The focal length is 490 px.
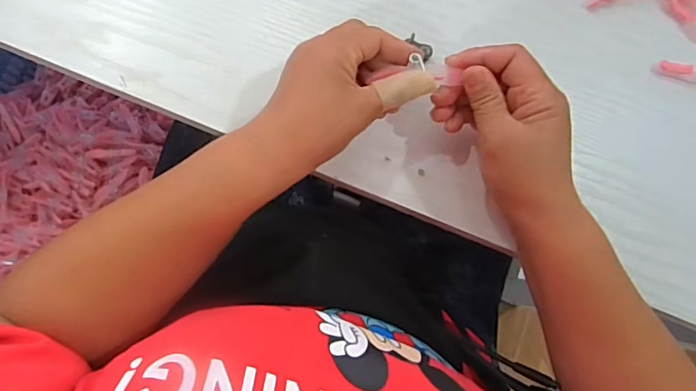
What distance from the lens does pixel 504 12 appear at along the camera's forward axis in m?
0.396

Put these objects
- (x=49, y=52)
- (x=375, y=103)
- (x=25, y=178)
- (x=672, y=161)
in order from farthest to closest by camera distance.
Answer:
1. (x=25, y=178)
2. (x=672, y=161)
3. (x=49, y=52)
4. (x=375, y=103)

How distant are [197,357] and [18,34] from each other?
0.274 metres

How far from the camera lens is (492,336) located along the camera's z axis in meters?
0.552

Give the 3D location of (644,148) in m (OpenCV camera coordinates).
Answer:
(0.224, -0.037, 0.390)

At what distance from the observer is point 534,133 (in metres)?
0.310

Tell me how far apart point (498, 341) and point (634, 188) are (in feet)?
0.796

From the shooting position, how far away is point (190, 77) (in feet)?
1.172

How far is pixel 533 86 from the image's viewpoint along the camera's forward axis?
0.315m

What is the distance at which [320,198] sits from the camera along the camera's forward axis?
0.600m

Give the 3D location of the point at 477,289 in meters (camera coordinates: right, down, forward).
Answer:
(0.132, 0.096, 0.530)

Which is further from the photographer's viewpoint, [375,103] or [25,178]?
[25,178]

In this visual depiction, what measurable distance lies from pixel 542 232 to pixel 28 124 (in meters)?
0.905

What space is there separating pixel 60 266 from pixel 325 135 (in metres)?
0.178

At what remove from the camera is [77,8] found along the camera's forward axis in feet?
1.146

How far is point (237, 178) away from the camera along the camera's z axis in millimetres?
292

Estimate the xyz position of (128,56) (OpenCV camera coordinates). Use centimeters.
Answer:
(-16.4, -10.4, 35.0)

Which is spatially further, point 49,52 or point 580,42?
point 580,42

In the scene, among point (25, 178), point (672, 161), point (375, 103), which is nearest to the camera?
point (375, 103)

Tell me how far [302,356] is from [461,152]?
0.189m

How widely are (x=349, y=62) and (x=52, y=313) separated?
231 mm

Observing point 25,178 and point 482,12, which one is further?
point 25,178

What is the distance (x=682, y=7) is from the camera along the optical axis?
0.409m
